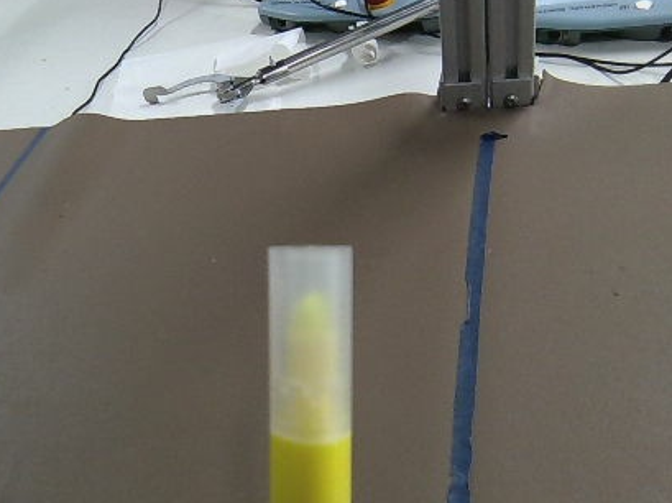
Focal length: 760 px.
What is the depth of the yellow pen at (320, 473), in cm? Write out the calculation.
Physical span ≈ 1.4 cm
Edge pixels: (271, 473), (350, 473)
Apparent span = 350 − 271 = 79 px
Distance = focal length × physical span ÷ apparent span = 760 × 1.4 ÷ 79 = 13.5 cm
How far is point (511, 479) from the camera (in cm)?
34.5
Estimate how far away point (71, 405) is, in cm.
44.5
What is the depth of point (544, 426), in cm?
36.1
